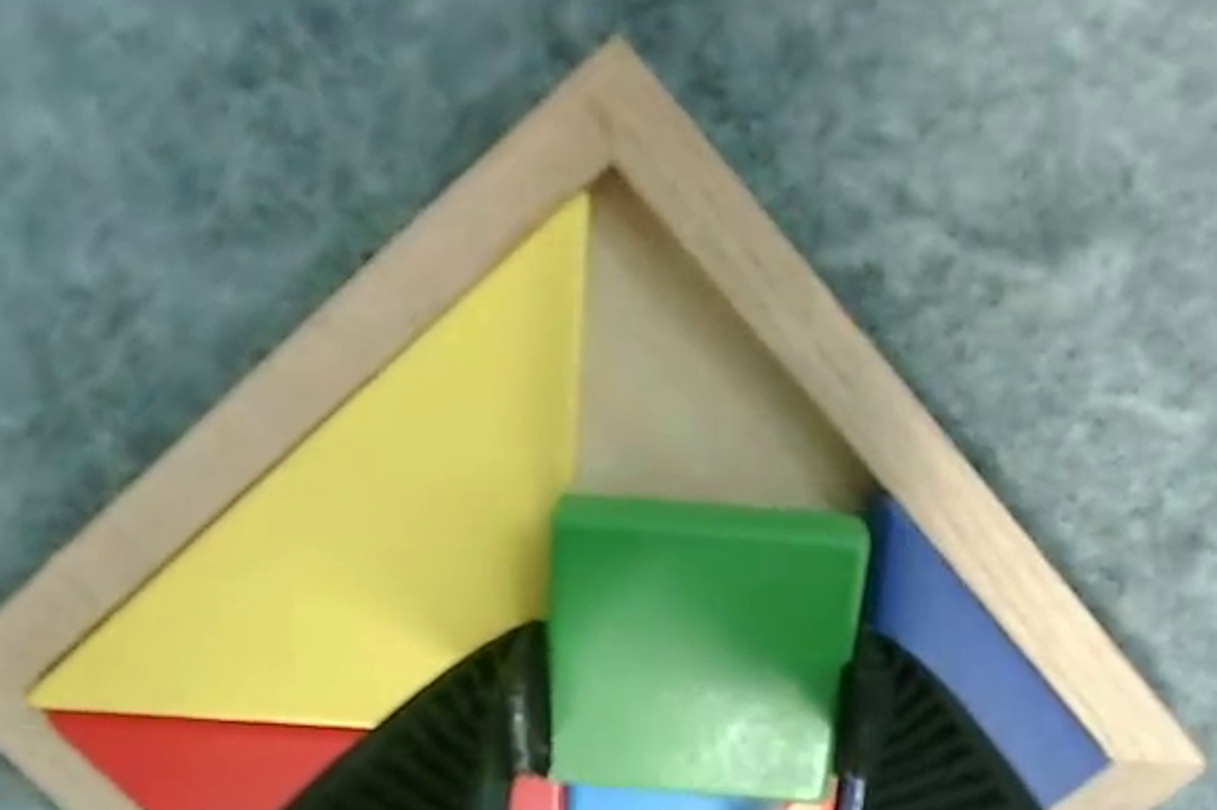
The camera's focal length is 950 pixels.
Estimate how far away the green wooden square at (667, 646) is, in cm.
11.4
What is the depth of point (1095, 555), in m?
0.129
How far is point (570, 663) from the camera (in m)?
0.116
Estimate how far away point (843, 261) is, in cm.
12.0
